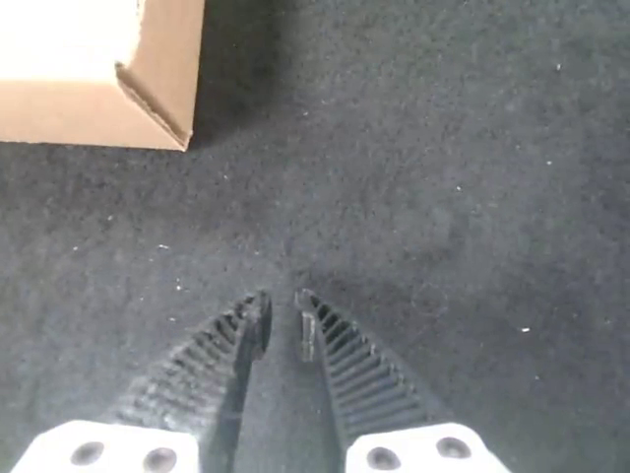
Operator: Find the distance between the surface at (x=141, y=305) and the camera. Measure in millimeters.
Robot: About 135 millimeters from the camera.
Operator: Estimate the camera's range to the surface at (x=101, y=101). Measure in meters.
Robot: I'd estimate 0.105 meters.
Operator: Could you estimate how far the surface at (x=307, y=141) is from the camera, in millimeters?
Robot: It's 143 millimeters away.
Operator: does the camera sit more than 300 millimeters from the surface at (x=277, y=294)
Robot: no
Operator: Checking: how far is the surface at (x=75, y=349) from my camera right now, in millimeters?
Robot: The surface at (x=75, y=349) sits about 134 millimeters away.
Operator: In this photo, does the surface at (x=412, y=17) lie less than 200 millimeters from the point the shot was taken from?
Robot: yes
